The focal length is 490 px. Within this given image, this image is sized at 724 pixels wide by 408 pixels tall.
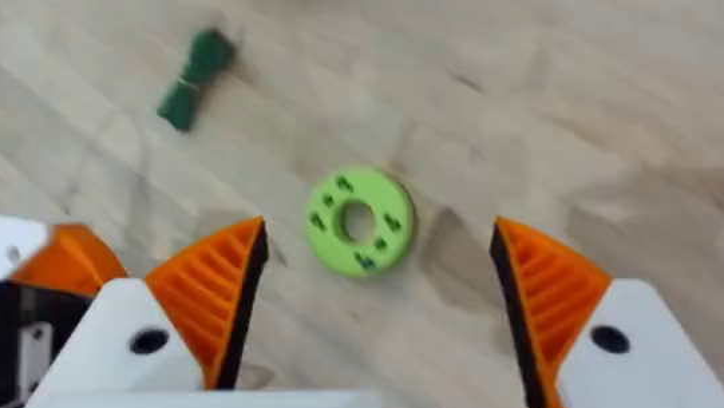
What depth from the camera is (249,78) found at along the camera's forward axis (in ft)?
1.46

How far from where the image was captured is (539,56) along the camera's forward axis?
348mm

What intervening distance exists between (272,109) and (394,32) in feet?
0.42

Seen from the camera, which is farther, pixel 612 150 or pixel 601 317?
pixel 612 150

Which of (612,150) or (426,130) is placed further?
(426,130)

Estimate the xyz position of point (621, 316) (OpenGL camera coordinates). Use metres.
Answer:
(0.062, -0.027, -0.117)

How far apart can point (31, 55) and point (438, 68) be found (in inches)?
18.88

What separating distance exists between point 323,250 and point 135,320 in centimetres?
28.4

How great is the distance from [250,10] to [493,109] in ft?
0.78

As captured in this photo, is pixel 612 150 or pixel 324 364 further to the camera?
pixel 324 364

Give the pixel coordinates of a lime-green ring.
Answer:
(360, 220)

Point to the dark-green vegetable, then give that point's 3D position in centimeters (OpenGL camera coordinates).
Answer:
(193,78), at (-15.2, 11.4, -44.1)

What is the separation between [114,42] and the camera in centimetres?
51.0

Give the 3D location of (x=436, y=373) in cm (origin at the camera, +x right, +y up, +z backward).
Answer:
(5.9, -13.5, -38.8)

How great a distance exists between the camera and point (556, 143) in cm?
34.6

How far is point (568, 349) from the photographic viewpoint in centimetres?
11.0

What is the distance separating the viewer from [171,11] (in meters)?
0.48

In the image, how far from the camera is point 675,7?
1.031 ft

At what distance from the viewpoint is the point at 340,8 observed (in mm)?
408
